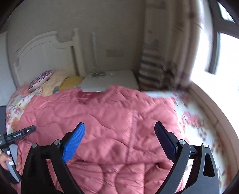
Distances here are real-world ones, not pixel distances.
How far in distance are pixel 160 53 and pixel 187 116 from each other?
1.683 feet

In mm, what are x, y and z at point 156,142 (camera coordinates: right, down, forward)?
(79, 94, 171)

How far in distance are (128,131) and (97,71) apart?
0.92 metres

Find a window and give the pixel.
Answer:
(221, 62)

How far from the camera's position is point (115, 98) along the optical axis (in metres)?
0.30

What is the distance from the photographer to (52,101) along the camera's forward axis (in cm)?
29.9

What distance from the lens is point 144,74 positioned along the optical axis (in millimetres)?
723

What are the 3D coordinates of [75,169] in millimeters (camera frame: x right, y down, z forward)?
(-89, 140, 124)

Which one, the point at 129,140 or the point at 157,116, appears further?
the point at 157,116

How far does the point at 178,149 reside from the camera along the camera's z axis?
0.203ft

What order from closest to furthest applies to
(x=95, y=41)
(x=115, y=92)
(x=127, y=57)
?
(x=115, y=92) → (x=95, y=41) → (x=127, y=57)

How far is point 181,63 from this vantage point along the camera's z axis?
318 millimetres

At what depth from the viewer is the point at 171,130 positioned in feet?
0.56

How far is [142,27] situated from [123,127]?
983 mm

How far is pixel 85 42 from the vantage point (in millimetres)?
801

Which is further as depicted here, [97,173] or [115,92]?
[115,92]

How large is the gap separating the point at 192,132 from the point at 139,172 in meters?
0.19

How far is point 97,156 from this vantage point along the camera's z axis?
5.79 inches
